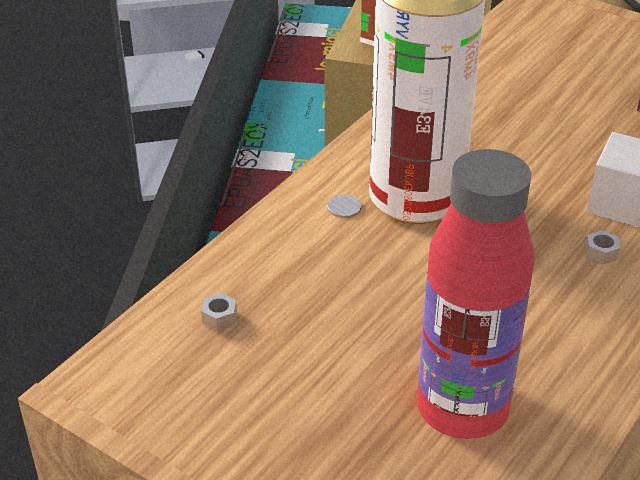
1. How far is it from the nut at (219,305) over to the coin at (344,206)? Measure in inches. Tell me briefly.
Straight line: 4.1 inches.
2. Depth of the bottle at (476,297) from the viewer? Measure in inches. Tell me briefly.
About 17.3 inches from the camera.
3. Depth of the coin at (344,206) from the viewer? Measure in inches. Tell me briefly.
Roughly 24.3 inches from the viewpoint.
